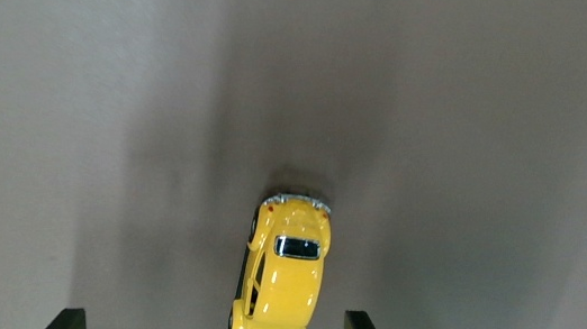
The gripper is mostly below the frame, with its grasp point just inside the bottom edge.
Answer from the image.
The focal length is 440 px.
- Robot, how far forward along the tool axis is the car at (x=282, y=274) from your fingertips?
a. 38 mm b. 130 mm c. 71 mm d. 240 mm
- c. 71 mm
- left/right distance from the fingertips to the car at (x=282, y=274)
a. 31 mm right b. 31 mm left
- a. 31 mm right
